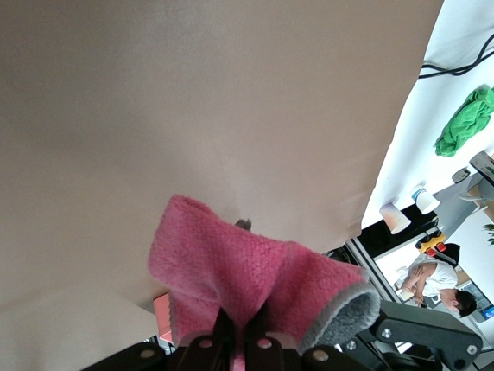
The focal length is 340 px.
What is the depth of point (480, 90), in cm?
78.7
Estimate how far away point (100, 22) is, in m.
0.320
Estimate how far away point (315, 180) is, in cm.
76.7
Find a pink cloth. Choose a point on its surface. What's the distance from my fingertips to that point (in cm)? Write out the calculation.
Where the fingertips would meet: at (243, 331), depth ~ 16.4 cm
Pink cloth: at (244, 274), depth ~ 13.7 cm
Ahead = object depth - fingertip depth = 13.7 - 16.4 = -2.7 cm
Right of the fingertips ~ 0.2 cm
Down from the fingertips ~ -3.4 cm
Straight-line distance = sqrt(ahead**2 + right**2 + down**2) = sqrt((-2.7)**2 + 0.2**2 + (-3.4)**2) = 4.3 cm
